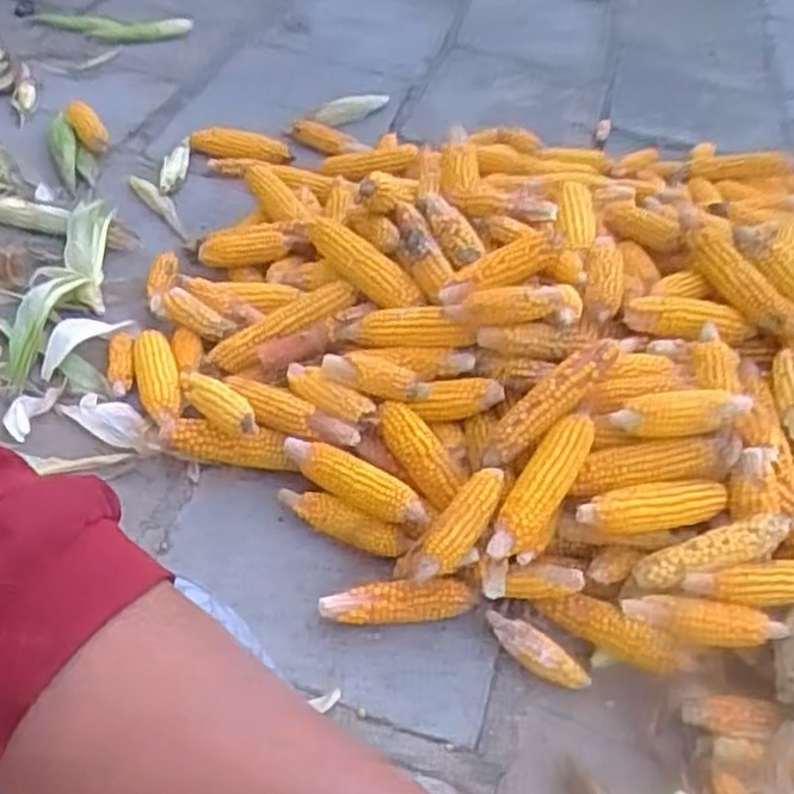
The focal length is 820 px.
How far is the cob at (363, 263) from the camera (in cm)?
103.5
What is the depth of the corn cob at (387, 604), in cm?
84.3
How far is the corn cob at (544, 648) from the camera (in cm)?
83.5
